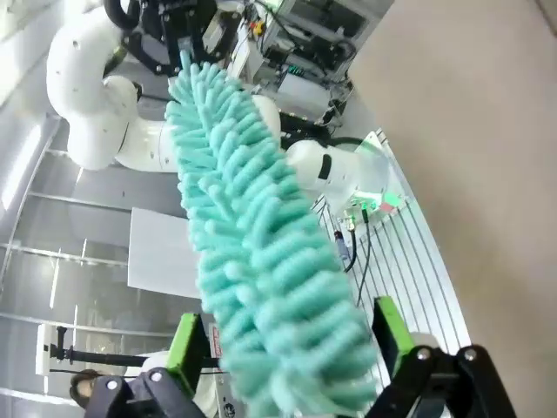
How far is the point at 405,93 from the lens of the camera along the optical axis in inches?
21.55

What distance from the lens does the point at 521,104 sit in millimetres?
329

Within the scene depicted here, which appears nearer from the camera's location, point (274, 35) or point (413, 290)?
point (413, 290)

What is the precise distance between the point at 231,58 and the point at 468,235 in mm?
2168

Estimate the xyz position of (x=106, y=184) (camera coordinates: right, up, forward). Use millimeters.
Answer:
(-1796, 322, 2913)

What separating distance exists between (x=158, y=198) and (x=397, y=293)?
9.680 ft

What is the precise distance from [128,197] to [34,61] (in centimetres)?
174.2

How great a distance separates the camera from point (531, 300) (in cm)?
29.6

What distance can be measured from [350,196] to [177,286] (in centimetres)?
46.0

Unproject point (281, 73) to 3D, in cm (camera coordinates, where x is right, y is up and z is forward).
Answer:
(1.6, 97.2, 200.5)

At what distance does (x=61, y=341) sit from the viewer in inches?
14.38

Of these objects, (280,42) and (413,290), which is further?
(280,42)

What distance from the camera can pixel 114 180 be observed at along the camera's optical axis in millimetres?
2993

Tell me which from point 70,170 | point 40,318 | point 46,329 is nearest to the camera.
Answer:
point 46,329

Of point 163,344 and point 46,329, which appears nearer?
point 46,329

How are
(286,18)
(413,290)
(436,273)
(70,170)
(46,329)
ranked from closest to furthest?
1. (46,329)
2. (436,273)
3. (413,290)
4. (286,18)
5. (70,170)

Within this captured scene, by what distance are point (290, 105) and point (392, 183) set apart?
4.939ft

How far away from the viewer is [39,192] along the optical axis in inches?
93.75

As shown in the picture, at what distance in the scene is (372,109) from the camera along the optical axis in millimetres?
634

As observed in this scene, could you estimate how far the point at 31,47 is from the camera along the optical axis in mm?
1859

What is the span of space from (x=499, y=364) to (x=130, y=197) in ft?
10.732

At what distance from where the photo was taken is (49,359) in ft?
1.057

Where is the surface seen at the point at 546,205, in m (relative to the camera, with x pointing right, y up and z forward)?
(0.340, 0.013, 0.294)
